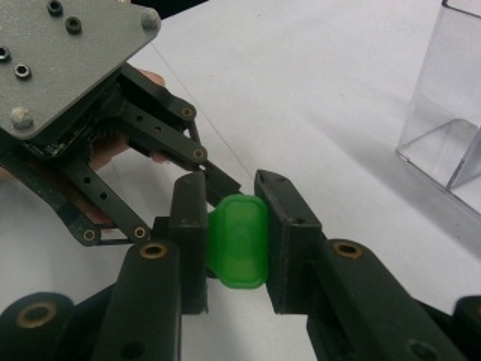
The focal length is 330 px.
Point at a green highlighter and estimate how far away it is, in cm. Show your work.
Pixel: (238, 220)
Edges: (237, 196), (237, 288)
Span in the image = 288 - 196 = 92 px
Actual span ~ 2.5 cm
Depth = focal length * actual span / span in the image = 330 * 2.5 / 92 = 9.0 cm
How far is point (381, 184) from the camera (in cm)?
21.1
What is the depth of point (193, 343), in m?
0.178
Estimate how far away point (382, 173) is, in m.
0.216
